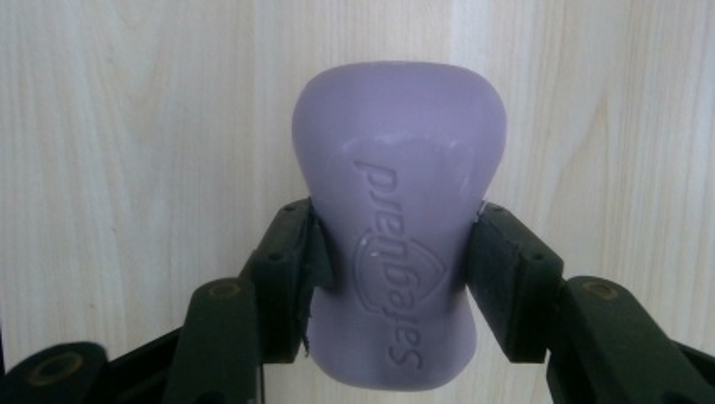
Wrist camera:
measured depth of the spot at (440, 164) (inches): 2.8
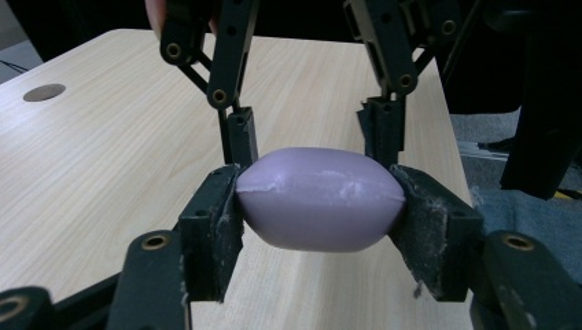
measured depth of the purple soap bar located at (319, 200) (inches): 3.1
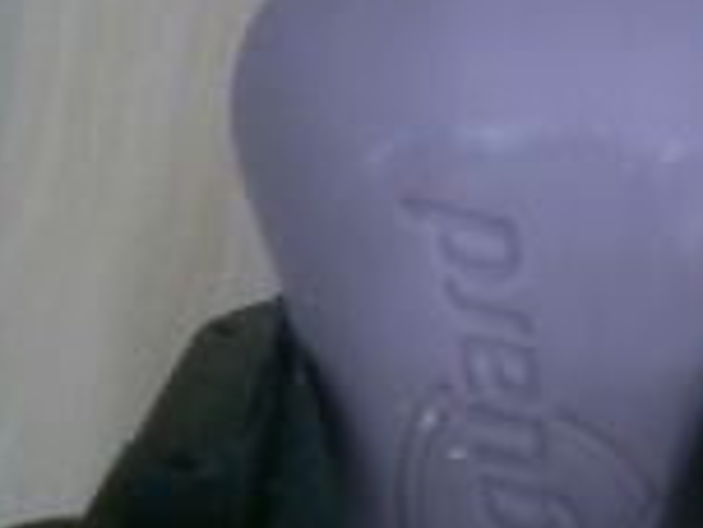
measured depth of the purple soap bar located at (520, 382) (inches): 3.0
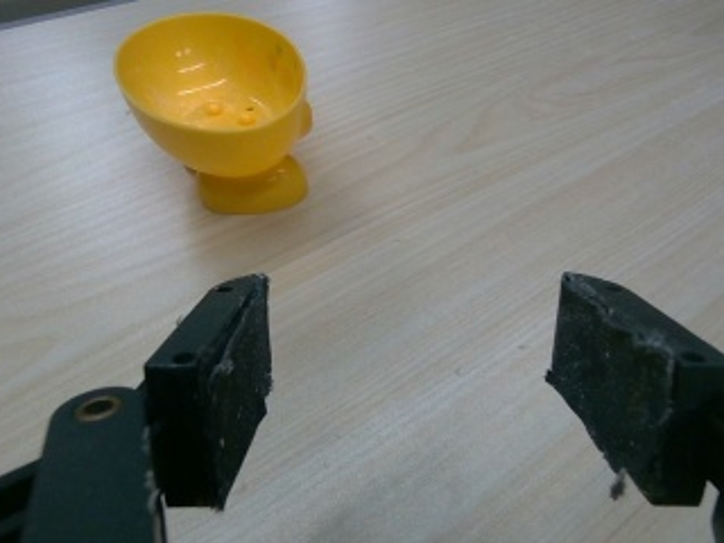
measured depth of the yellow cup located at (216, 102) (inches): 9.4
